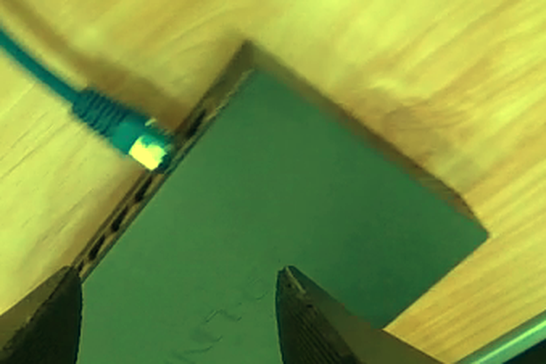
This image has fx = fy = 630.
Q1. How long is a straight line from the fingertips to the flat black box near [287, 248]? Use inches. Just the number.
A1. 2.6

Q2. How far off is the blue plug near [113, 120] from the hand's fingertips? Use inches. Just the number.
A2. 2.5

